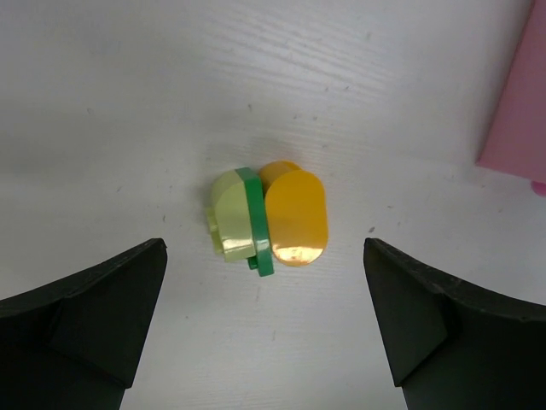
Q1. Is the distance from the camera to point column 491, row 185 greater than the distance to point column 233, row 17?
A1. yes

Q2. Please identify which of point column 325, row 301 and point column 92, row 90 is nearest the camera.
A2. point column 92, row 90

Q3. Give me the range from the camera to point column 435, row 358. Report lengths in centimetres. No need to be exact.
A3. 8 centimeters

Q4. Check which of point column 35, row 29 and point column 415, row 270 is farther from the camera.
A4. point column 35, row 29

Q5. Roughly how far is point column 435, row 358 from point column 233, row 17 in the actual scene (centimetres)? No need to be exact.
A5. 19 centimeters

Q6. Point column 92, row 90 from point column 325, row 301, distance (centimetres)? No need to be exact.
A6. 22 centimeters

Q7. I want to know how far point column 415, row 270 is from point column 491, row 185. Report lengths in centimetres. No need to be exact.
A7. 23 centimeters

